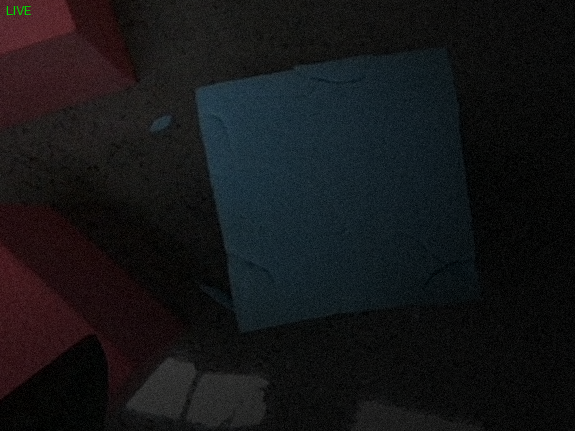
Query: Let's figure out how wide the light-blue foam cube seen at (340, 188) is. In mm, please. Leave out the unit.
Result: 59
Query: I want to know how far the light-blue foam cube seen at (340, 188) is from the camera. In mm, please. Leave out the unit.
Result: 155
